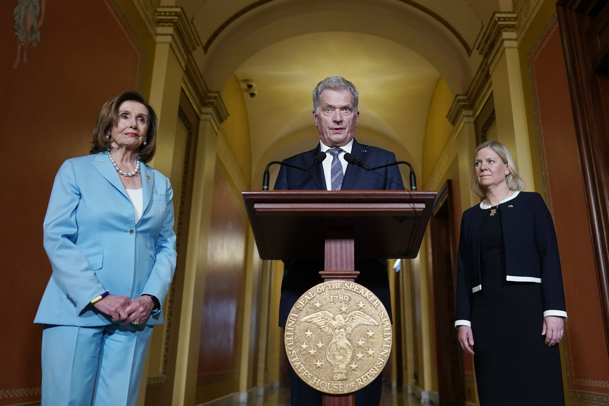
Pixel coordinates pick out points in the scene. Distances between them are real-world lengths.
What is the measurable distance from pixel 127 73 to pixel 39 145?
1.42 metres

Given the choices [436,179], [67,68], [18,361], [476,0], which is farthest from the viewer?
[436,179]

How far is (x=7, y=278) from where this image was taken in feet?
7.75

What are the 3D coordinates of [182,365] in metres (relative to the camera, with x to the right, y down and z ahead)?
(-1.26, 1.68, 5.09)

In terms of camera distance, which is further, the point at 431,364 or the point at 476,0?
the point at 431,364

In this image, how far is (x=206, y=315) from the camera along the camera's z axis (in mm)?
6016

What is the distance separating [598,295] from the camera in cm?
305

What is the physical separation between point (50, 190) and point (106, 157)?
1162mm

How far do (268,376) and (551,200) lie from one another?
8545 millimetres

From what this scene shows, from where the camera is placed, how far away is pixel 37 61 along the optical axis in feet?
8.54

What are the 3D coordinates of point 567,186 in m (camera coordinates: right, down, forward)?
(1.84, -0.11, 3.45)

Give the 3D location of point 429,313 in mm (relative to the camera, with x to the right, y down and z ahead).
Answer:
(2093, 1852, 8211)

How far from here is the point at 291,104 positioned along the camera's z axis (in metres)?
8.95

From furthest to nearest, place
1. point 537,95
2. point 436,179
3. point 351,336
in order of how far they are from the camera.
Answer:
point 436,179
point 537,95
point 351,336

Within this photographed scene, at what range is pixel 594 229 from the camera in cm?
305

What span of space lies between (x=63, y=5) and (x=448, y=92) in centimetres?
585

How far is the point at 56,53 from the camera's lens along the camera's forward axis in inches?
110

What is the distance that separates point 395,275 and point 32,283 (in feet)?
37.4

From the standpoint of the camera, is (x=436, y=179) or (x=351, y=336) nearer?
(x=351, y=336)

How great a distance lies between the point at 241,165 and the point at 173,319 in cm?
405

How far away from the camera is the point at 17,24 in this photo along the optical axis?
96.0 inches

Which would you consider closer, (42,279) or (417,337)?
(42,279)

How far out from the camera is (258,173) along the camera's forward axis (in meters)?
9.61
